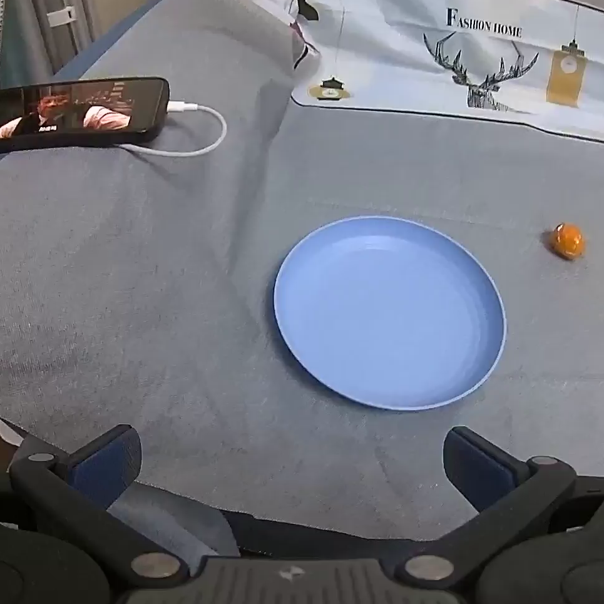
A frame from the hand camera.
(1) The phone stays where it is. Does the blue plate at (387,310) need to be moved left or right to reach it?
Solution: left
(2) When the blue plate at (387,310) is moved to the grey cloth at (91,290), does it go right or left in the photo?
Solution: left
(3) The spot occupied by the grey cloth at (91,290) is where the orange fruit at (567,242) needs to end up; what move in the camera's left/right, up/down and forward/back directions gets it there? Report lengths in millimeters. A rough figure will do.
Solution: left 416 millimetres; down 67 millimetres; back 194 millimetres
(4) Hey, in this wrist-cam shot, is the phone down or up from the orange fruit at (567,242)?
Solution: up
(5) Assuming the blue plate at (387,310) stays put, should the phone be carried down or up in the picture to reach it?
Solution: down
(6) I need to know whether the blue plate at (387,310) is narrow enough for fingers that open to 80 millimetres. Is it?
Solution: nope
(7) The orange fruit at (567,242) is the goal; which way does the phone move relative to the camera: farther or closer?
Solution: farther
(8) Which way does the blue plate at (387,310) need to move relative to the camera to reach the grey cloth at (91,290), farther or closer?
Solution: closer
